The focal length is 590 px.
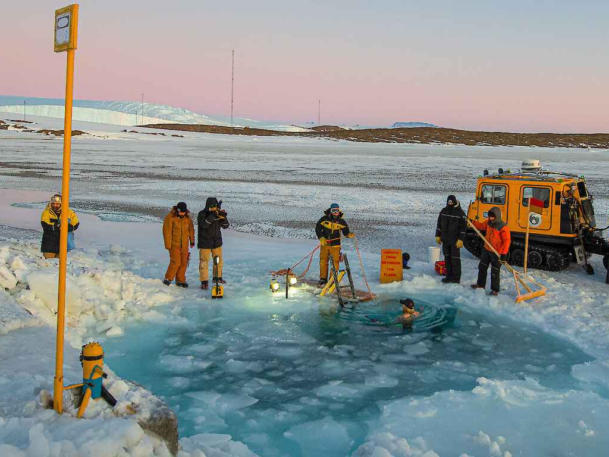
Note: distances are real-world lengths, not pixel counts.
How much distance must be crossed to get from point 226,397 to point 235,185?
18588 millimetres

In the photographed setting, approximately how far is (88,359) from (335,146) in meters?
59.8

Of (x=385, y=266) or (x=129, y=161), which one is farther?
(x=129, y=161)

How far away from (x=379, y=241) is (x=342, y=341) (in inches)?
250

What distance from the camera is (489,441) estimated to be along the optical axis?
4747mm

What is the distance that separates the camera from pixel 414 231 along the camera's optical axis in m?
14.5

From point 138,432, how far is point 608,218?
1587cm

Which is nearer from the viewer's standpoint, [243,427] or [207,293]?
[243,427]

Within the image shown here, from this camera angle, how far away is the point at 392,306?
333 inches

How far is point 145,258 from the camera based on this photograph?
10935 millimetres

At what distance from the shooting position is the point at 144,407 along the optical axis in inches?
163

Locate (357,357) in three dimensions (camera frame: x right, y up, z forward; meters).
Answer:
(0.59, -1.42, 6.55)

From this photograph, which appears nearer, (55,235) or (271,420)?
(271,420)

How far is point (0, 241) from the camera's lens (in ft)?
34.0

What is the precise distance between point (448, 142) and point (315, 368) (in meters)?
74.7

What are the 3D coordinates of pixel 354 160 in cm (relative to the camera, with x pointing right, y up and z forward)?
(339, 462, 4071)

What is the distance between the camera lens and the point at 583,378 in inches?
241

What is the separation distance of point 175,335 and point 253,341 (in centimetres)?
96

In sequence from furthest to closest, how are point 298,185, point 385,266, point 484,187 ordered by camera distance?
point 298,185 → point 484,187 → point 385,266

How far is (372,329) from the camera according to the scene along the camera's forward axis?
24.5 feet

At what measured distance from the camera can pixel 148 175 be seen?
1083 inches

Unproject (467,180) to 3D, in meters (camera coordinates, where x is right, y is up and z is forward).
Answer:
(7.50, 2.21, 27.48)

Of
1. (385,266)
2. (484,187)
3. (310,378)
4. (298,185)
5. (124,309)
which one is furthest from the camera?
(298,185)
